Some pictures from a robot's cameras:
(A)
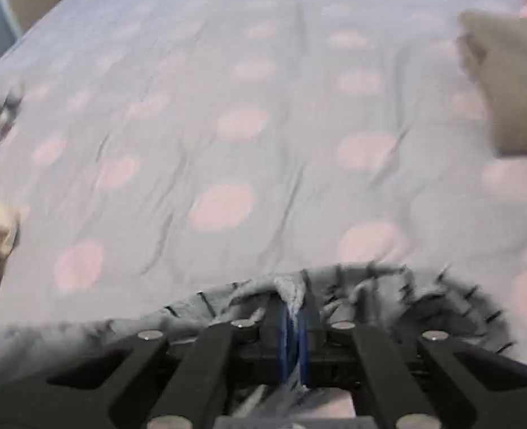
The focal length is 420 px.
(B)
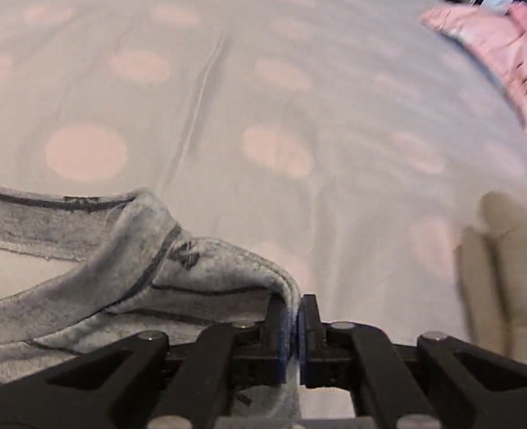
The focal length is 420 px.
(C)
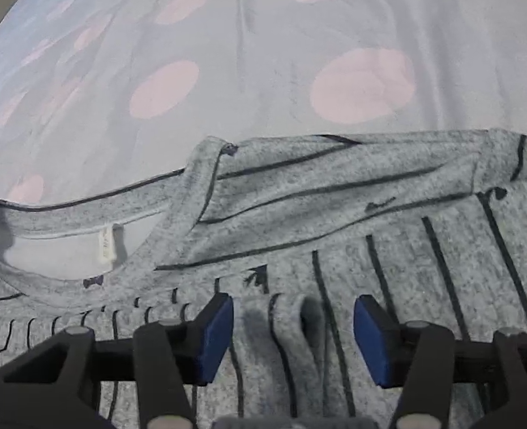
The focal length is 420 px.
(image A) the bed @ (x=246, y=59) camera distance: 67.8 cm
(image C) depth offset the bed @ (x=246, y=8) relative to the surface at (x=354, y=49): 8.9 cm
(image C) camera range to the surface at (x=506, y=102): 20.6 cm
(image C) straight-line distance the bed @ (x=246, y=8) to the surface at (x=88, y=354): 36.3 cm
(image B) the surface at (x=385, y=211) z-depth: 34.9 cm
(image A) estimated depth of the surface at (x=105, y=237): 48.6 cm
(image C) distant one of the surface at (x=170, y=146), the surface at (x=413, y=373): the surface at (x=170, y=146)
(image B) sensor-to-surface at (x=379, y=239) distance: 32.7 cm
